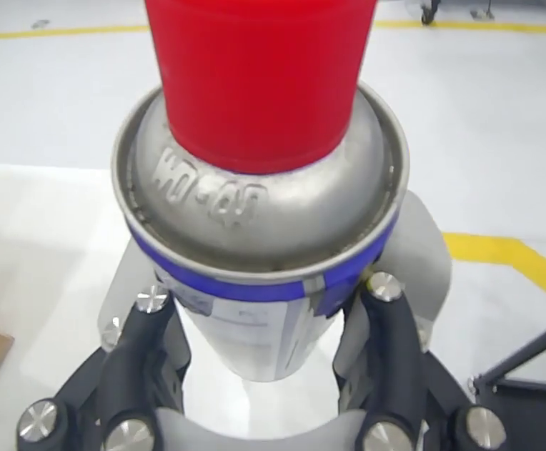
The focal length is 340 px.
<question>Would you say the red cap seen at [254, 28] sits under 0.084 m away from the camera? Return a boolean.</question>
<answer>true</answer>
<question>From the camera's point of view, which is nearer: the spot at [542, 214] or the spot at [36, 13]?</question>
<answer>Going with the spot at [542, 214].</answer>
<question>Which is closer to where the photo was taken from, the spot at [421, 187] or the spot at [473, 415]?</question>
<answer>The spot at [473, 415].</answer>
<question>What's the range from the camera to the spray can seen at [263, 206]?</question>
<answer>Roughly 0.062 m from the viewpoint.</answer>
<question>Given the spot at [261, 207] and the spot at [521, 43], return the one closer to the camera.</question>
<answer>The nearer one is the spot at [261, 207].</answer>
